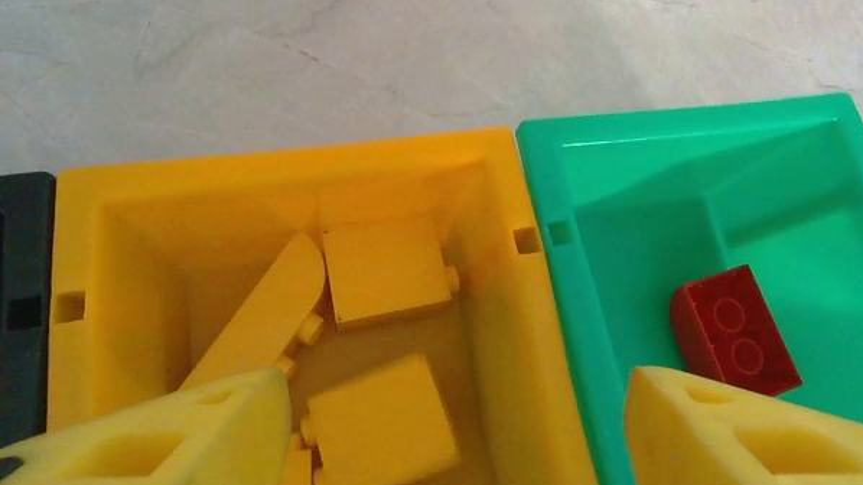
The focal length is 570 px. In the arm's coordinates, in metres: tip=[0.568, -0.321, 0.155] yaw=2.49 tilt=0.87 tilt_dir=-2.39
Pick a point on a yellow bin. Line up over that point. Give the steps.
Yellow bin: at (289, 163)
Where the gripper would land: (400, 410)
Offset right in the picture ≈ -0.037 m
Offset up in the picture ≈ 0.060 m
Picture right, in the arm's axes = (cos(yaw), sin(yaw)) = (cos(2.49), sin(2.49)) = (-0.795, 0.606)
Picture up, in the arm's axes = (-sin(yaw), cos(yaw)) = (-0.606, -0.795)
Move = offset right × picture right + offset up × picture up = -0.037 × (-0.795, 0.606) + 0.060 × (-0.606, -0.795) = (-0.007, -0.070) m
Goal = tip + move = (0.568, -0.321) + (-0.007, -0.070) = (0.561, -0.391) m
Length of the move = √((-0.007)² + (-0.070)²) = 0.070 m
Lined up before the move (within 0.02 m)? 0.070 ≥ 0.02, so no
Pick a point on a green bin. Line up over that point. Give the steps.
Green bin: at (677, 133)
Where the gripper would land: (400, 410)
Offset right in the picture ≈ 0.078 m
Offset up in the picture ≈ 0.078 m
Picture right, in the arm's axes = (cos(yaw), sin(yaw)) = (cos(2.49), sin(2.49)) = (-0.795, 0.606)
Picture up, in the arm's axes = (-sin(yaw), cos(yaw)) = (-0.606, -0.795)
Move = offset right × picture right + offset up × picture up = 0.078 × (-0.795, 0.606) + 0.078 × (-0.606, -0.795) = (-0.109, -0.015) m
Goal = tip + move = (0.568, -0.321) + (-0.109, -0.015) = (0.459, -0.336) m
Length of the move = √((-0.109)² + (-0.015)²) = 0.110 m
Lined up before the move (within 0.02 m)? 0.110 ≥ 0.02, so no
